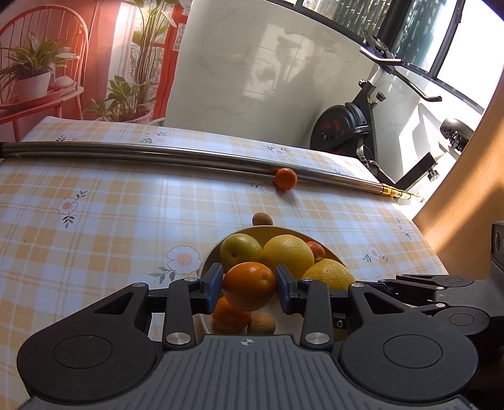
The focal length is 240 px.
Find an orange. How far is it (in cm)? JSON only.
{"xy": [249, 285], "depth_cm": 12.9}
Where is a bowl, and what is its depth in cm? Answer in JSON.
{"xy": [287, 323], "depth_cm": 23.3}
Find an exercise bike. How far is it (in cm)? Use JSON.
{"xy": [343, 130], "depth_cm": 123.5}
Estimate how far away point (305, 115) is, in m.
1.545
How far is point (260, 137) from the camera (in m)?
1.615
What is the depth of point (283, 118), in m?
1.541
